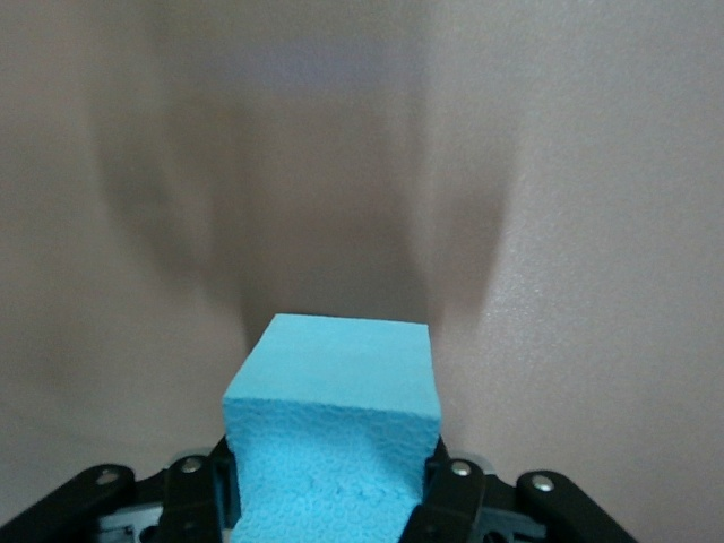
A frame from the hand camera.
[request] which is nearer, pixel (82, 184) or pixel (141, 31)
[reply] Pixel (141, 31)
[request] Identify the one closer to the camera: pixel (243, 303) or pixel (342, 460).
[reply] Pixel (342, 460)
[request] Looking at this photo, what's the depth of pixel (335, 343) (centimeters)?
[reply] 14.5 centimetres
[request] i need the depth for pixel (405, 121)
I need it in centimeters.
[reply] 14.1 centimetres
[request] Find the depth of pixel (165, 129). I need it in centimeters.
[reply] 15.2 centimetres
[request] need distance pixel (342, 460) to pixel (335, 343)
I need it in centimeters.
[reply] 3.9 centimetres
